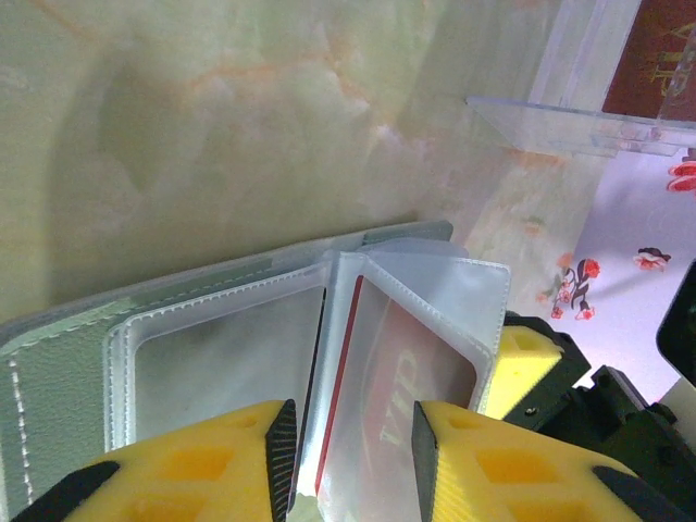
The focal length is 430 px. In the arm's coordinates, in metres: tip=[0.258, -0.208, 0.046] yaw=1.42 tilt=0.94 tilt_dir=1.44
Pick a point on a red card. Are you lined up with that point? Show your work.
Red card: pixel (435, 371)
Where the gripper would land, going straight down: (259, 341)
Error right in the image: about 0.027 m
Error up in the image: about -0.008 m
Image right, in the arm's axes = (cos(yaw), sin(yaw)) = (cos(1.42), sin(1.42)) = (0.150, 0.989)
Image up, in the arm's axes = (-sin(yaw), cos(yaw)) = (-0.989, 0.150)
Move = error right * image right + error up * image up = 0.027 * (0.150, 0.989) + (-0.008) * (-0.989, 0.150) = (0.012, 0.026) m
Goal = tip + move = (0.258, -0.208) + (0.012, 0.026) = (0.270, -0.182) m
Length of the move = sqrt(0.012^2 + 0.026^2) = 0.029 m
Lined up (within 0.02 m)? 0.029 >= 0.02, so no
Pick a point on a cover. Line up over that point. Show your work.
Cover: pixel (65, 371)
Where the gripper would land, going straight down: (259, 341)
Error right in the image: about -0.041 m
Error up in the image: about 0.020 m, ignoring height (the point only appears below the landing spot because of the viewpoint)
Image right, in the arm's axes = (cos(yaw), sin(yaw)) = (cos(1.42), sin(1.42)) = (0.150, 0.989)
Image up, in the arm's axes = (-sin(yaw), cos(yaw)) = (-0.989, 0.150)
Move = error right * image right + error up * image up = -0.041 * (0.150, 0.989) + 0.020 * (-0.989, 0.150) = (-0.026, -0.038) m
Goal = tip + move = (0.258, -0.208) + (-0.026, -0.038) = (0.232, -0.246) m
Length of the move = sqrt((-0.026)^2 + (-0.038)^2) = 0.046 m
Lined up to begin with (within 0.02 m)? 0.046 >= 0.02, so no
